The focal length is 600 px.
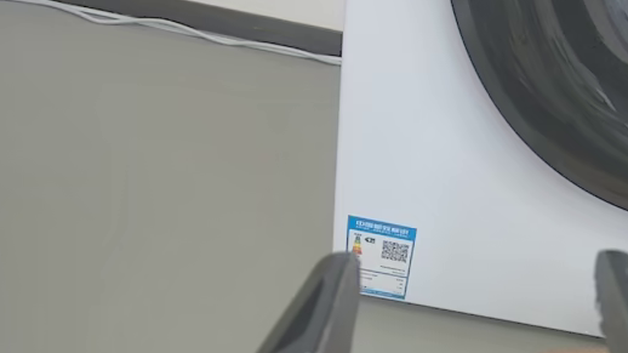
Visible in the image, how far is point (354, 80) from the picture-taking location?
48.8 centimetres

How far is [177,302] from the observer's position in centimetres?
68.9

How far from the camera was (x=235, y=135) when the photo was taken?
922mm

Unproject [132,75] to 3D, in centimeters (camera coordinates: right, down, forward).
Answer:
(-27.4, -15.8, 104.0)

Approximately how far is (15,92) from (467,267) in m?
0.733

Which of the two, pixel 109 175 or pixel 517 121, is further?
pixel 109 175

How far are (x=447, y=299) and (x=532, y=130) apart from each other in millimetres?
252

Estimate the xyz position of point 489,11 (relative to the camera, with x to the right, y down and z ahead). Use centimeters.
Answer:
(11.7, -11.4, 39.1)

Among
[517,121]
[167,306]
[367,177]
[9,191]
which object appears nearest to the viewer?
[517,121]

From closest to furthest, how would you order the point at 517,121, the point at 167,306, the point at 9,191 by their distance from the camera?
1. the point at 517,121
2. the point at 167,306
3. the point at 9,191

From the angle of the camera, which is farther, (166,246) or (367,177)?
(166,246)

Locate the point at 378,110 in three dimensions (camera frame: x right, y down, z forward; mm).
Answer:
(53, -55, 498)

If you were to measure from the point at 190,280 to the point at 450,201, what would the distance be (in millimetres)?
319

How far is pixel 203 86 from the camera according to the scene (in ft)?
3.334

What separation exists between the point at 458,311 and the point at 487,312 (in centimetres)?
3.2

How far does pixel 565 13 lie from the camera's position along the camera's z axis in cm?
38.8

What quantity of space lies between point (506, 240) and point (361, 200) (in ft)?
0.468

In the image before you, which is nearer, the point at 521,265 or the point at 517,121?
the point at 517,121

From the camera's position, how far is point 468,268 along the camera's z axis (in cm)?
58.5

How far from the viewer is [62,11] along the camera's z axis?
3.920ft

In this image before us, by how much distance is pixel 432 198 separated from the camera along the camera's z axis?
540 millimetres

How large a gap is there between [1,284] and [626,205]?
63.5 centimetres

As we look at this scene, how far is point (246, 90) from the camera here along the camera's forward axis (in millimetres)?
1013
